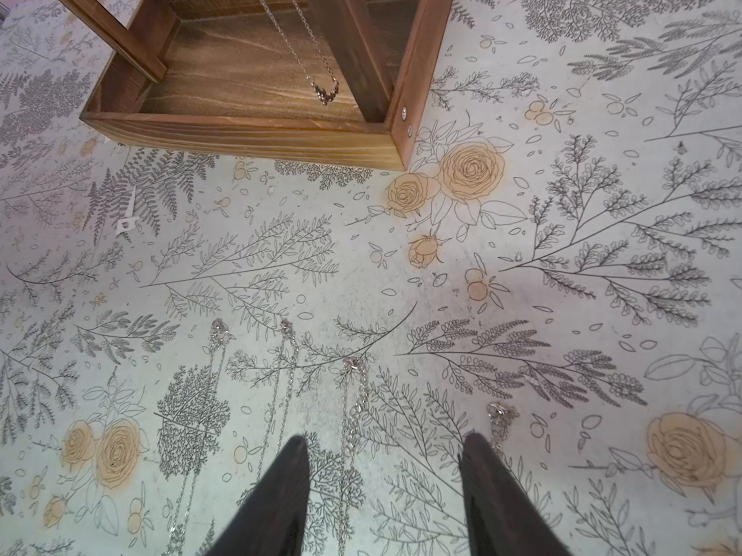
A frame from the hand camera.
Relative to where the gripper currently aims, the jewelry display stand near (202, 84) lies 164 mm to the left and 90 mm up.
In the pointing direction, the distance still to close between the jaws and the jewelry display stand near (202, 84) is 272 mm.
